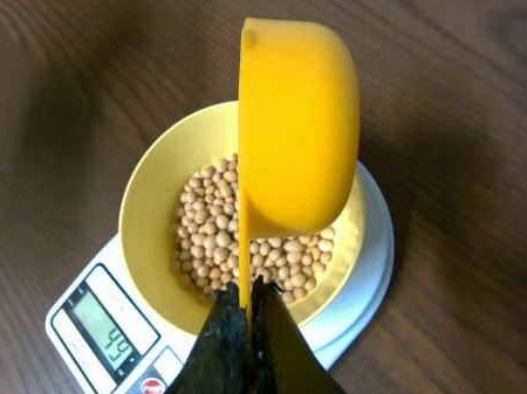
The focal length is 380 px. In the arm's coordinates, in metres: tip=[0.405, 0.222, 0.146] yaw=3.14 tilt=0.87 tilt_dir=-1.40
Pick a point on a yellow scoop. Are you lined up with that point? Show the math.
Yellow scoop: pixel (296, 130)
Where the gripper would land, going straight down: (287, 344)
Offset right in the image: about 0.019 m
Offset up in the image: about 0.043 m
Image right, in the arm's axes = (cos(yaw), sin(yaw)) = (cos(3.14), sin(3.14)) = (-1.000, 0.002)
Image up, in the arm's axes = (-sin(yaw), cos(yaw)) = (-0.002, -1.000)
Move = offset right * image right + offset up * image up = 0.019 * (-1.000, 0.002) + 0.043 * (-0.002, -1.000) = (-0.019, -0.043) m
New position = tip + move = (0.405, 0.222) + (-0.019, -0.043) = (0.386, 0.179) m
Distance to move = sqrt((-0.019)^2 + (-0.043)^2) = 0.047 m
Lined up (within 0.02 m)? 0.047 >= 0.02, so no
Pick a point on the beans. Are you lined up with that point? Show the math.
Beans: pixel (205, 228)
Where the gripper would land, going straight down: (287, 344)
Offset right in the image: about -0.037 m
Offset up in the image: about 0.058 m
Image right, in the arm's axes = (cos(yaw), sin(yaw)) = (cos(3.14), sin(3.14)) = (-1.000, 0.002)
Image up, in the arm's axes = (-sin(yaw), cos(yaw)) = (-0.002, -1.000)
Move = offset right * image right + offset up * image up = -0.037 * (-1.000, 0.002) + 0.058 * (-0.002, -1.000) = (0.037, -0.058) m
New position = tip + move = (0.405, 0.222) + (0.037, -0.058) = (0.442, 0.164) m
Distance to move = sqrt(0.037^2 + (-0.058)^2) = 0.069 m
Lined up (within 0.02 m)? 0.069 >= 0.02, so no
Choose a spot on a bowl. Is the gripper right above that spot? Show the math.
Bowl: pixel (144, 209)
Where the gripper would land, going straight down: (287, 344)
Offset right in the image: about -0.066 m
Offset up in the image: about 0.065 m
Image right, in the arm's axes = (cos(yaw), sin(yaw)) = (cos(3.14), sin(3.14)) = (-1.000, 0.002)
Image up, in the arm's axes = (-sin(yaw), cos(yaw)) = (-0.002, -1.000)
Move = offset right * image right + offset up * image up = -0.066 * (-1.000, 0.002) + 0.065 * (-0.002, -1.000) = (0.066, -0.065) m
New position = tip + move = (0.405, 0.222) + (0.066, -0.065) = (0.471, 0.157) m
Distance to move = sqrt(0.066^2 + (-0.065)^2) = 0.093 m
Lined up (within 0.02 m)? 0.093 >= 0.02, so no
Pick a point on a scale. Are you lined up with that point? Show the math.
Scale: pixel (98, 317)
Where the gripper would land, going straight down: (287, 344)
Offset right in the image: about -0.119 m
Offset up in the image: about 0.016 m
Image right, in the arm's axes = (cos(yaw), sin(yaw)) = (cos(3.14), sin(3.14)) = (-1.000, 0.002)
Image up, in the arm's axes = (-sin(yaw), cos(yaw)) = (-0.002, -1.000)
Move = offset right * image right + offset up * image up = -0.119 * (-1.000, 0.002) + 0.016 * (-0.002, -1.000) = (0.119, -0.016) m
New position = tip + move = (0.405, 0.222) + (0.119, -0.016) = (0.524, 0.206) m
Distance to move = sqrt(0.119^2 + (-0.016)^2) = 0.120 m
Lined up (within 0.02 m)? 0.120 >= 0.02, so no
